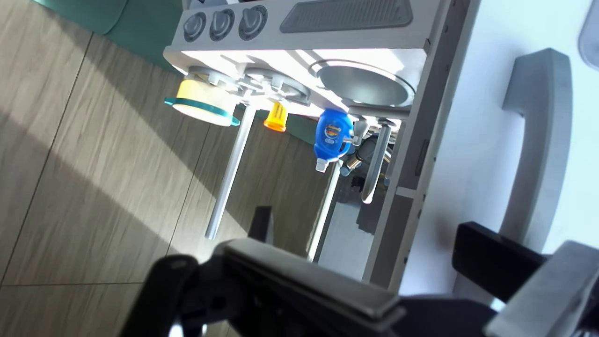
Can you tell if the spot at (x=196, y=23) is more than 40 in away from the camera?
no
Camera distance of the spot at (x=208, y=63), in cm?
60.0 cm
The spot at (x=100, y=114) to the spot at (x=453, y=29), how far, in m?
1.974 m
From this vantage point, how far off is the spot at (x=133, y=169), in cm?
205.7 cm
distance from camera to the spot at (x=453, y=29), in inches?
14.9 in
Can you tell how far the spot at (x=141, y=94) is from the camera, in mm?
2006 mm
